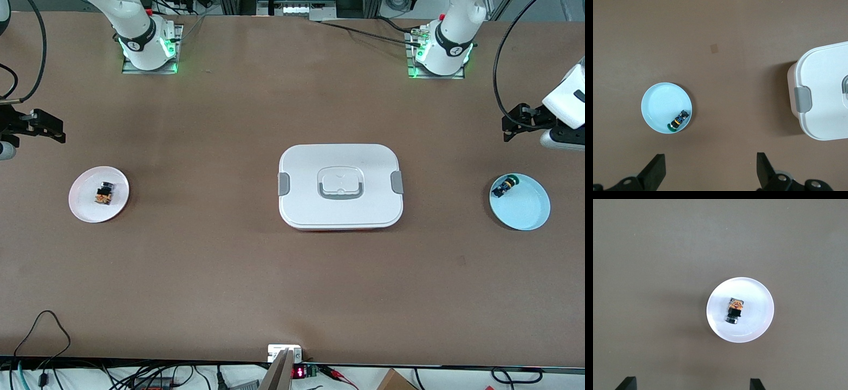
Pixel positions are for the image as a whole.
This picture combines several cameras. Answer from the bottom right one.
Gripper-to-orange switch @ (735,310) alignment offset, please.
3.5 inches right, then 0.9 inches up
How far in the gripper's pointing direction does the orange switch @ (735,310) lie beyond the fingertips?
14.2 inches
